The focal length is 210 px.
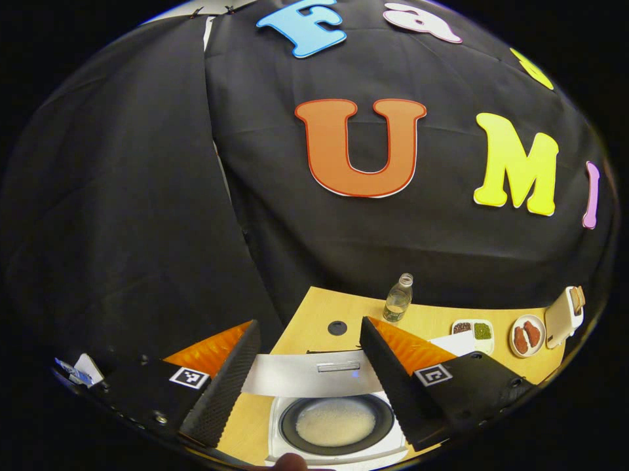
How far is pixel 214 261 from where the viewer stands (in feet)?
1.95

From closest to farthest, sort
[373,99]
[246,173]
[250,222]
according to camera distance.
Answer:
[373,99]
[246,173]
[250,222]

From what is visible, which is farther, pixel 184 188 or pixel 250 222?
pixel 250 222

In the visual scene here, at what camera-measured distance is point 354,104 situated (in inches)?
15.36

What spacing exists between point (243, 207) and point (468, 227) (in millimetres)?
652

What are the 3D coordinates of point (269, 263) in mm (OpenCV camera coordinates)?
(-159, 114, 721)

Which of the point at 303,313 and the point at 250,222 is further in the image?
the point at 250,222

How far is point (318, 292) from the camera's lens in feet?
2.04

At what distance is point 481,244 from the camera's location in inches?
17.39

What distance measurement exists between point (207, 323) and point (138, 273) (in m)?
0.34

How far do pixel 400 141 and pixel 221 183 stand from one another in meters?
0.49

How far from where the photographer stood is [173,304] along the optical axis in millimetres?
513

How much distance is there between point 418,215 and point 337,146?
275 millimetres

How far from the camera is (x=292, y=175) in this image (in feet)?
1.71

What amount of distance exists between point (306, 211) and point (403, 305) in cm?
36.7

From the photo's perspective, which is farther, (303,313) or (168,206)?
(303,313)

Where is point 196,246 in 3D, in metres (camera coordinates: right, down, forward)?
(-0.340, 0.035, 0.536)

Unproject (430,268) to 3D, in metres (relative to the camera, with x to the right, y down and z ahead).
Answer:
(0.333, 0.107, 0.527)

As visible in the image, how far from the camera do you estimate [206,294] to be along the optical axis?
59.9cm

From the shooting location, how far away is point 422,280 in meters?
0.56

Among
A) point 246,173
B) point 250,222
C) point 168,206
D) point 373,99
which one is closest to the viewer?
point 373,99

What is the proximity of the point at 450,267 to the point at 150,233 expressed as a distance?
828 mm

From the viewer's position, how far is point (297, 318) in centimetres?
53.8
